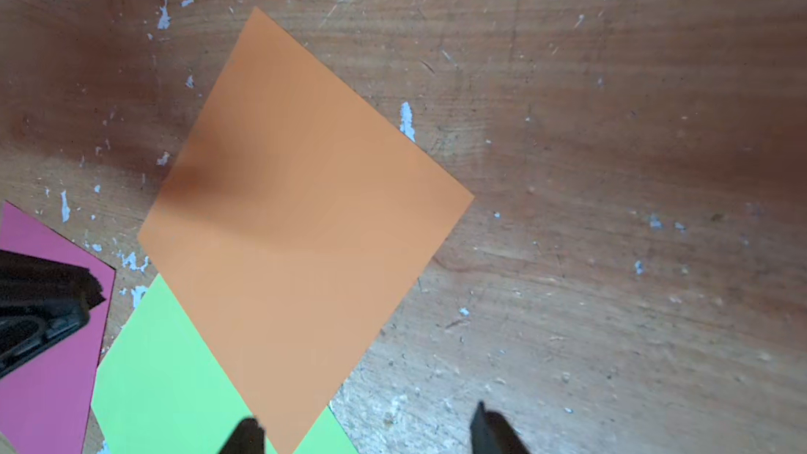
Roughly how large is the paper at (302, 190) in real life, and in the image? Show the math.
Actual size ~ 14.3 cm
Edge pixels: (201, 333), (365, 102)
Size in the image = sqrt((365 - 201)**2 + (333 - 102)**2) = 283 px
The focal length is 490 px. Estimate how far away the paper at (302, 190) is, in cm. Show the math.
Depth = focal length * actual size / size in the image = 490 * 14.3 / 283 = 24.8 cm
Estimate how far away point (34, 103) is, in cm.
36.0
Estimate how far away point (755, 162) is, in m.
0.146
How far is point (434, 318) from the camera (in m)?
0.194
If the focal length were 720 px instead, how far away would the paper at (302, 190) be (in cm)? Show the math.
Depth = focal length * actual size / size in the image = 720 * 14.3 / 283 = 36.4 cm
